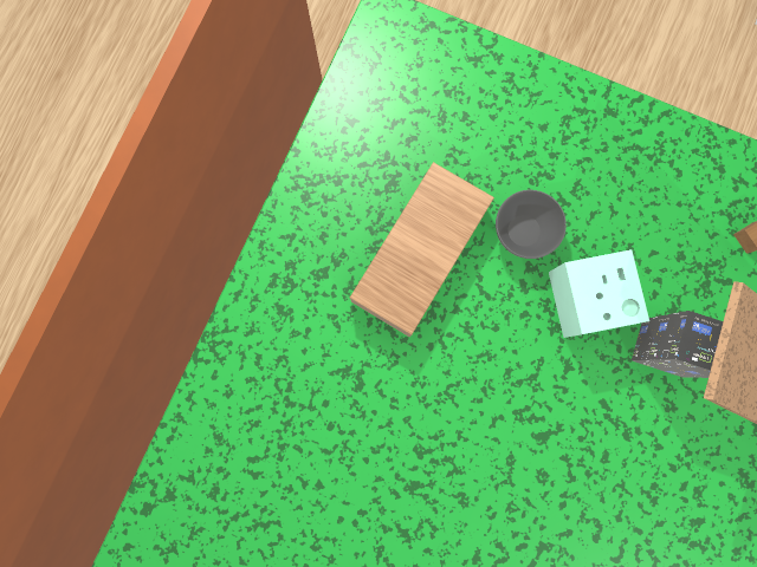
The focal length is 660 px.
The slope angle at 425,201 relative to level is 0 deg.
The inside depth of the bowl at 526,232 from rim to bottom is 3.7 cm.
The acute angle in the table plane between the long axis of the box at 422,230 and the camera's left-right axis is 59 deg.
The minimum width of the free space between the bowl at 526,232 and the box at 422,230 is 1.2 cm.
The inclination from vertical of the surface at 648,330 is 0 deg.
